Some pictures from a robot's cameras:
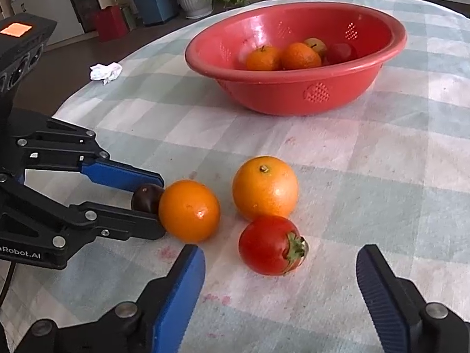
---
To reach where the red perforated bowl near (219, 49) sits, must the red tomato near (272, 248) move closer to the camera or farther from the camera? Farther.
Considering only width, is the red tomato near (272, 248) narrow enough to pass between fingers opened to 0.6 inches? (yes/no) No.
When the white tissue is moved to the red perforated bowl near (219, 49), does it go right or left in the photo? Right.
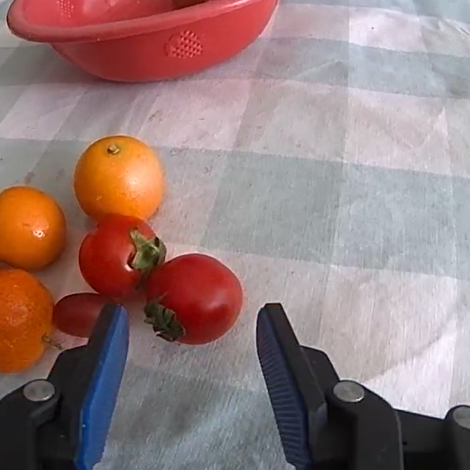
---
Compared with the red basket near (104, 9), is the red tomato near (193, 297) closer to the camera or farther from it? Closer.
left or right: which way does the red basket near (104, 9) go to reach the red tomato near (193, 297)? Right.
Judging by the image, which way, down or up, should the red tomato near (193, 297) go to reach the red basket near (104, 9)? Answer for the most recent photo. Up.
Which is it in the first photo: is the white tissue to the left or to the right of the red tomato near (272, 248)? Left.
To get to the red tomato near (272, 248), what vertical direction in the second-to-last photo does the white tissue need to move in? Down.
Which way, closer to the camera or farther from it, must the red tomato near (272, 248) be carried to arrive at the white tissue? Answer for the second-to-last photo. Farther.
